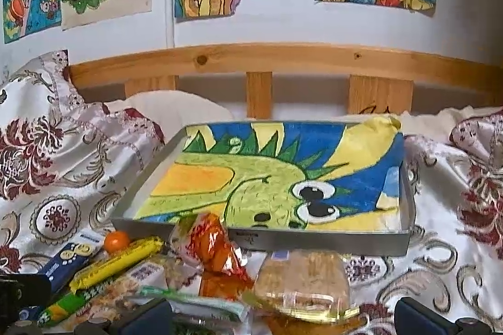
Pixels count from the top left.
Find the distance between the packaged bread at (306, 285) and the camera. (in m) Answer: 0.262 m
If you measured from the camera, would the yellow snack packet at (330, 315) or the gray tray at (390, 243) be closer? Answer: the yellow snack packet
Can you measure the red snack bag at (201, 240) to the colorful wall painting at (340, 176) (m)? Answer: 0.220 m
